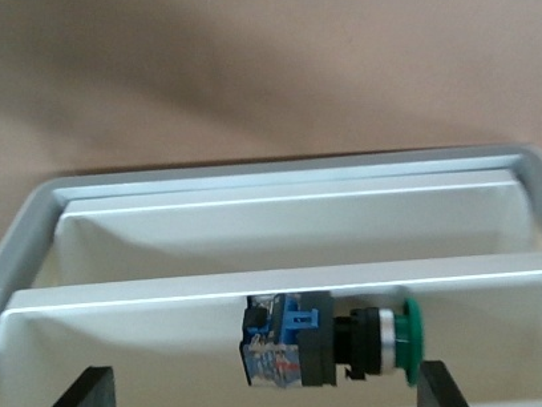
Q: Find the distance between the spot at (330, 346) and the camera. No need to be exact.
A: Close to 22 centimeters.
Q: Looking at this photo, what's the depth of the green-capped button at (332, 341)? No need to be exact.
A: The camera is 22 centimeters from the green-capped button at (332, 341).
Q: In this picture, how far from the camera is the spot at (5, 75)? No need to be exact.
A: About 26 centimeters.
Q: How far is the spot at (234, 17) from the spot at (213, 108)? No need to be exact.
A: I'd say 5 centimeters.
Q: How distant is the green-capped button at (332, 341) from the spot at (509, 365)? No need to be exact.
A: They're about 10 centimeters apart.
